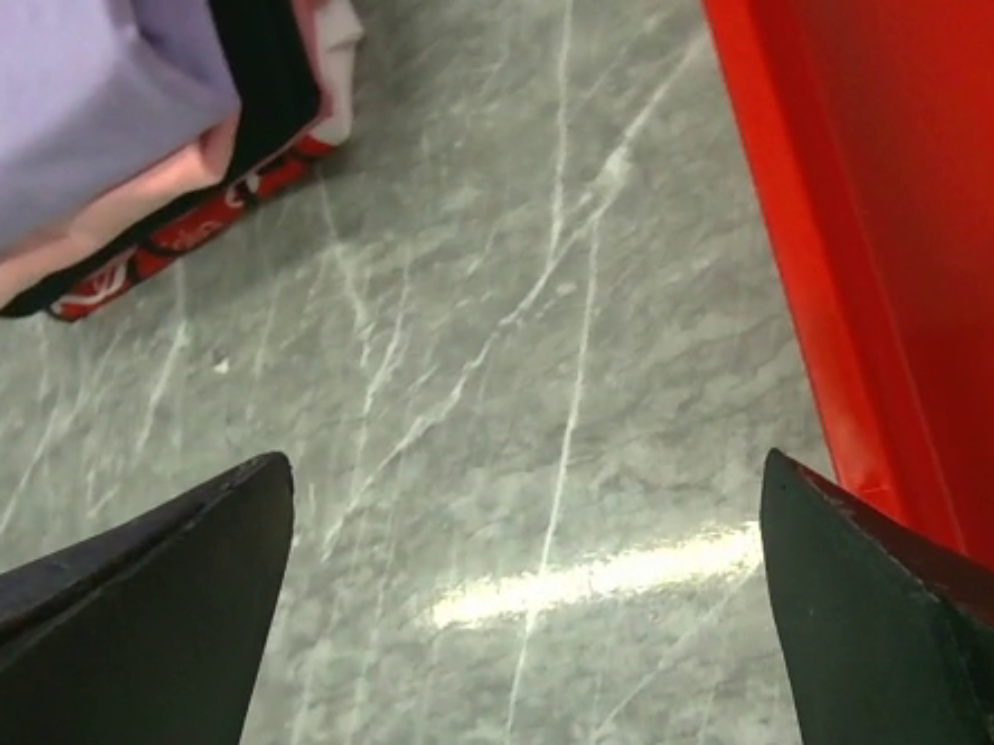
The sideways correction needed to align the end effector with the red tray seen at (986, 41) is 6.1 inches right.
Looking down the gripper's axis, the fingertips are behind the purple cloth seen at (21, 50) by 9.9 inches.
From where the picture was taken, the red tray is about 12.0 inches away.
